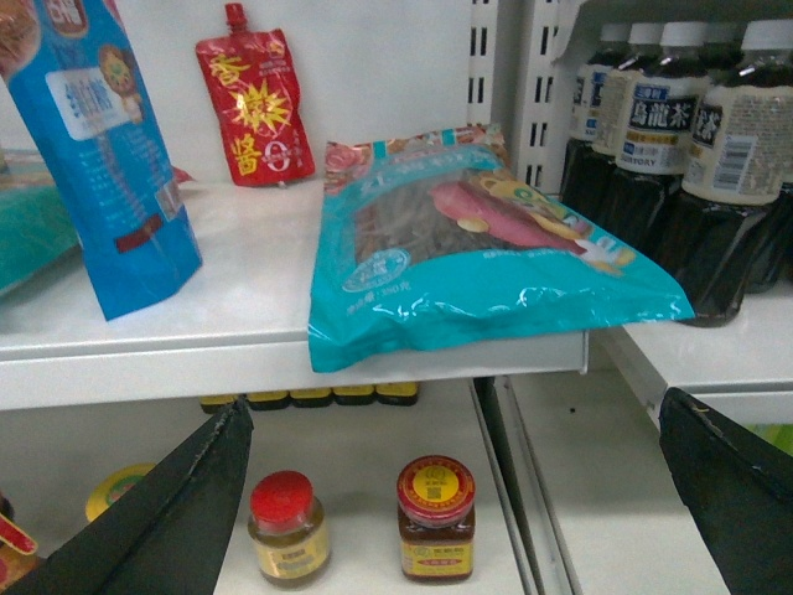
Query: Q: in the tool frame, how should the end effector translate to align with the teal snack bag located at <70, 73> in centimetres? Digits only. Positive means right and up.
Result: -18.4, 4.4
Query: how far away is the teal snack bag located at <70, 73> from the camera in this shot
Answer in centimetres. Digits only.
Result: 26.2
